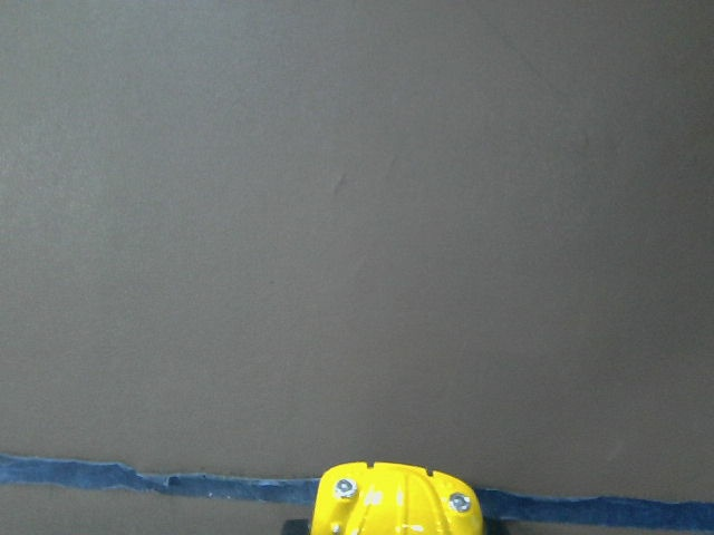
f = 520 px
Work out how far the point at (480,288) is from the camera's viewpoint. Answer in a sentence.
From the viewpoint of this photo, the point at (480,288) is 18.6 centimeters away.
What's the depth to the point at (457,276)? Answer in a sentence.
In camera coordinates, the point at (457,276) has a depth of 18.6 centimeters.
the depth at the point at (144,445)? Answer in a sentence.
The estimated depth of the point at (144,445) from the camera is 17.8 centimeters.
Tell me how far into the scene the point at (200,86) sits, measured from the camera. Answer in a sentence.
The point at (200,86) has a depth from the camera of 19.6 centimeters.
